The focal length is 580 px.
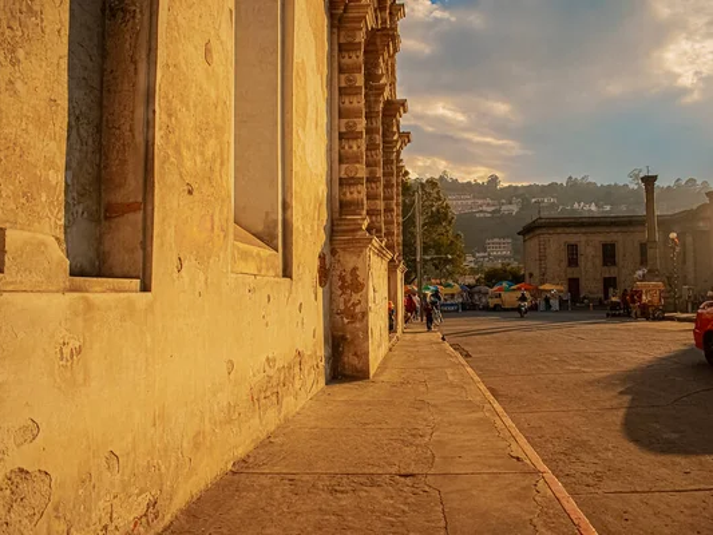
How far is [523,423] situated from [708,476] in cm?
218

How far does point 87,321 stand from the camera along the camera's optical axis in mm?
2577

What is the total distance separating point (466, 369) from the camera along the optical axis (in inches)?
404

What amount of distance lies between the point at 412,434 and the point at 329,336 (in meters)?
3.56

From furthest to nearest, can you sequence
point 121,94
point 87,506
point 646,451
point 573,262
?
1. point 573,262
2. point 646,451
3. point 121,94
4. point 87,506

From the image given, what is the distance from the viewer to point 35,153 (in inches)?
99.3

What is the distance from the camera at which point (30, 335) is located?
7.33ft

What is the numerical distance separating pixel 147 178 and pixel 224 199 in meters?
1.08

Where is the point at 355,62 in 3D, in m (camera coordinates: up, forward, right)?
(3.56, 10.07, -0.02)

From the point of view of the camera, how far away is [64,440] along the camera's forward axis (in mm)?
2435

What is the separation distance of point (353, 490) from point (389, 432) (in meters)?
1.69

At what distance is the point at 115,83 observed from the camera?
3210mm

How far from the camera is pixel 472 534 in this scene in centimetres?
322

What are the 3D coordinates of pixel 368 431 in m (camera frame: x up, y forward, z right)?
(-1.60, 5.67, 0.12)

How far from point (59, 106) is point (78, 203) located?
0.54 m

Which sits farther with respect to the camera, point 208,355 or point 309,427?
point 309,427

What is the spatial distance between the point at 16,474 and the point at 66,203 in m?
1.34

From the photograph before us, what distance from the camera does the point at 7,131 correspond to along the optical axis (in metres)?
2.36

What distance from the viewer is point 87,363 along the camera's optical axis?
257cm

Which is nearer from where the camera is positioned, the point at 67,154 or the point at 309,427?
the point at 67,154

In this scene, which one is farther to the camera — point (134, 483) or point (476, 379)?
point (476, 379)

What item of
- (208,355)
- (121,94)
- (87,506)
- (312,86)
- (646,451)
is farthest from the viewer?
(312,86)

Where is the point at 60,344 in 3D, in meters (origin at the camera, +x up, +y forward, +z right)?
(-0.32, 2.40, -1.21)
